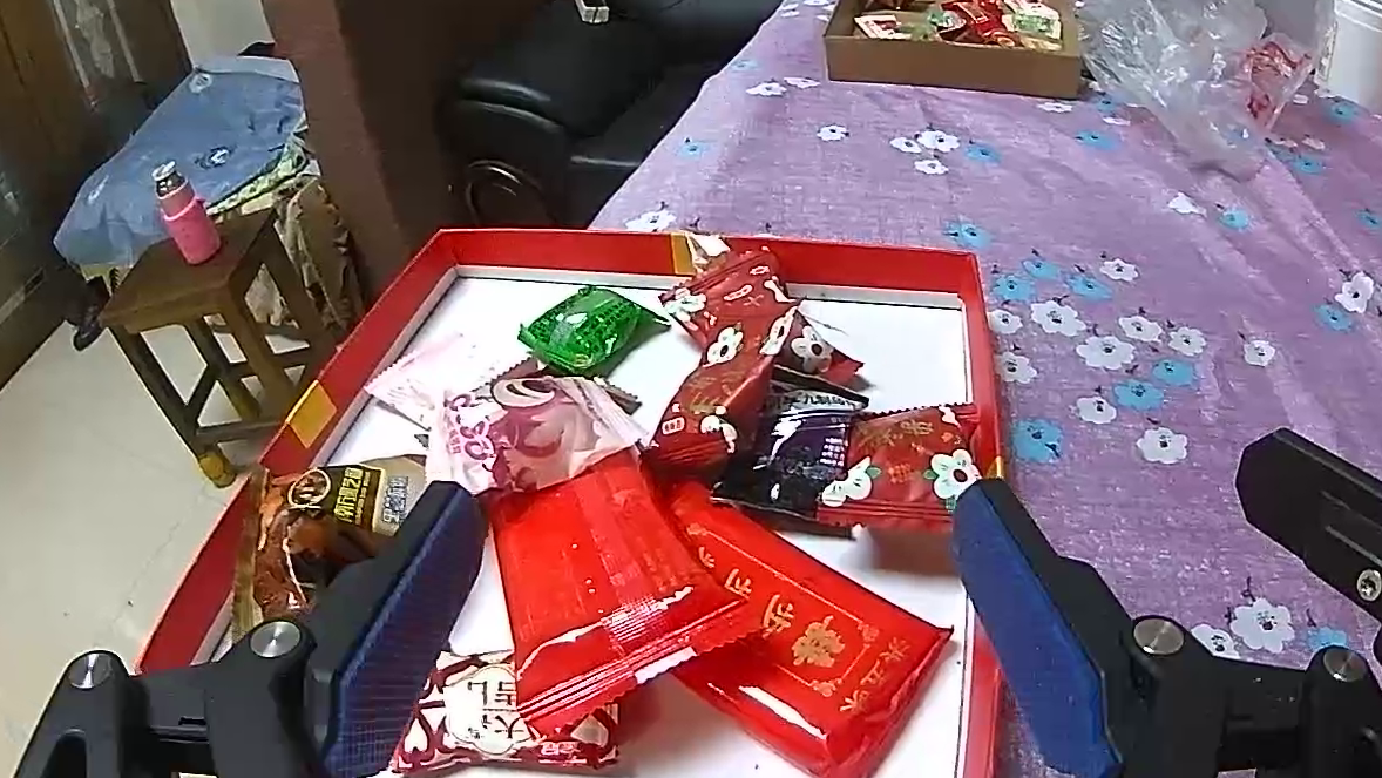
Distance to the camera of the green packet near [584, 331], compared with the red packet near [839, 664]: farther.
The green packet near [584, 331] lies, in relation to the red packet near [839, 664], on the left side of it in the image.
Horizontal move in the image needed to bring the white flower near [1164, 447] to the red packet near [839, 664]: left.
In image terms, the vertical direction the red packet near [839, 664] must move to reach the white flower is up.
Toward the red packet near [839, 664], the green packet near [584, 331] must move in the image in this vertical direction: down.
